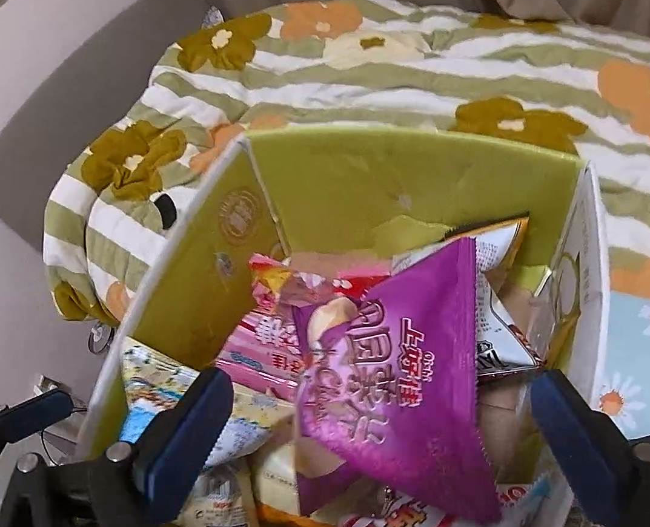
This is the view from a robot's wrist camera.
I'm trying to tell which is farther from the camera, pixel 471,332 or pixel 182,422.
Answer:
pixel 471,332
pixel 549,402 further from lens than pixel 444,441
Yes or no?
Answer:
no
Is pixel 108,83 more than 70 centimetres from where the picture was taken? Yes or no?
Answer:
yes
So how much further back is pixel 68,329 than pixel 202,301, then?
Answer:
approximately 80.0 centimetres
What's the straight distance from pixel 202,301 over to pixel 108,83?
Answer:
approximately 110.7 centimetres
Measure pixel 68,329 to pixel 549,402, straight line.
Answer:
approximately 139.8 centimetres
